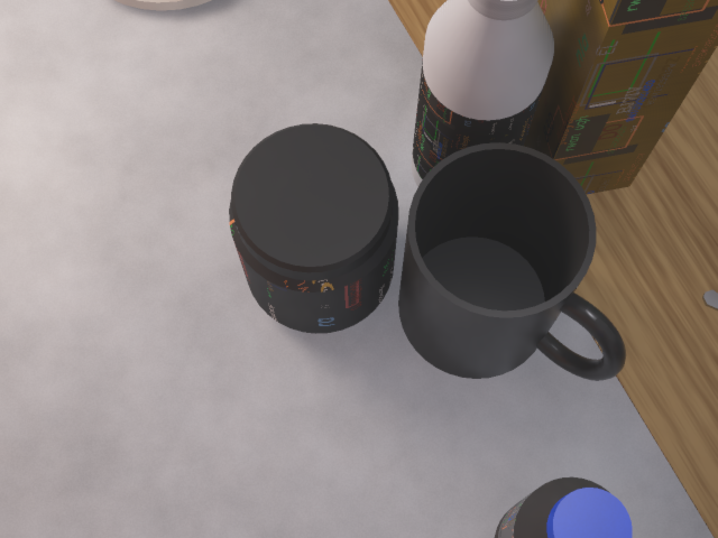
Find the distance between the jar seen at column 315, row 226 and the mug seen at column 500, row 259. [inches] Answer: Around 5.2 inches
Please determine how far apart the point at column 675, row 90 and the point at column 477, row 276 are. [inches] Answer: Around 5.5 inches
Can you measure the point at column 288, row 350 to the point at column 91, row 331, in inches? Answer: Around 4.1 inches
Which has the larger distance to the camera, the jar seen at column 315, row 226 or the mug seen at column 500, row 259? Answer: The mug
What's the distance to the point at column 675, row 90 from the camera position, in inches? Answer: Around 17.3 inches
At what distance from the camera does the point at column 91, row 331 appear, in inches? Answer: Around 20.4 inches
